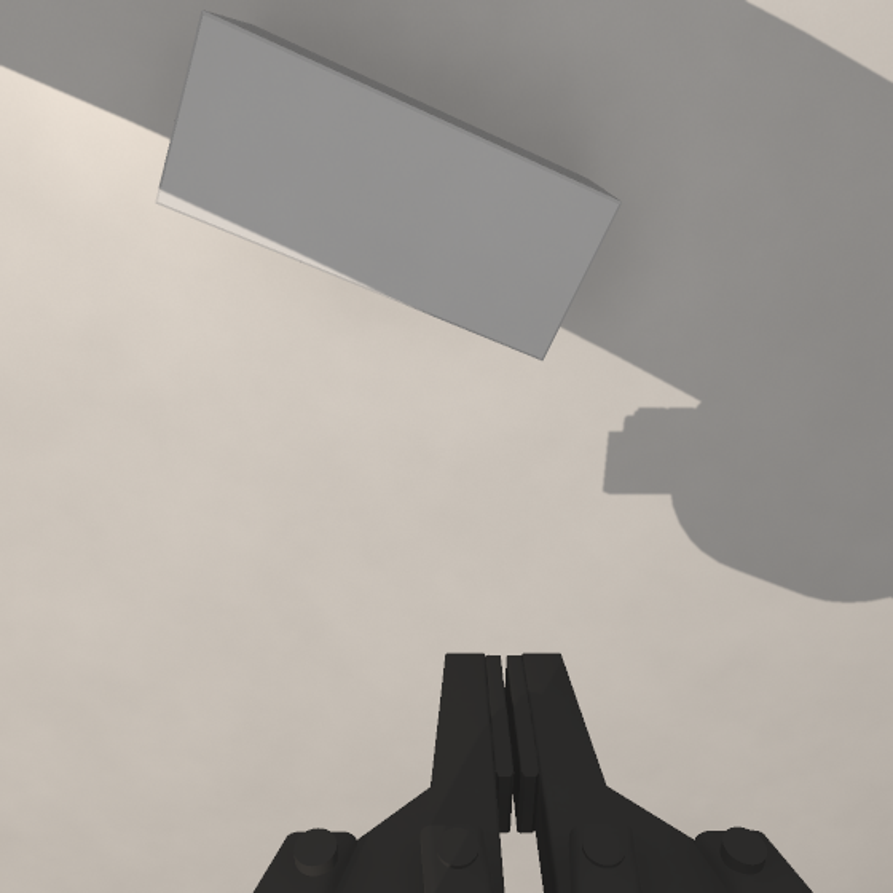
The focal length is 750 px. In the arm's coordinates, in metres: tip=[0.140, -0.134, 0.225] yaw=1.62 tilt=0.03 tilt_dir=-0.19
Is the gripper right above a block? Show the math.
Block: pixel (378, 187)
Going straight down, the gripper lands at: (470, 348)
Gap right in the image ≈ -0.025 m
Gap up in the image ≈ 0.059 m
Image right, in the arm's axes = (cos(yaw), sin(yaw)) = (cos(1.62), sin(1.62)) = (-0.049, 0.999)
Image up, in the arm's axes = (-sin(yaw), cos(yaw)) = (-0.999, -0.049)
Move = gap right * image right + gap up * image up = -0.025 * (-0.049, 0.999) + 0.059 * (-0.999, -0.049) = (-0.058, -0.028) m
Target = tip + move = (0.140, -0.134) + (-0.058, -0.028) = (0.082, -0.162) m
Distance to move = sqrt((-0.058)^2 + (-0.028)^2) = 0.064 m
Lined up (within 0.02 m)? 0.064 >= 0.02, so no
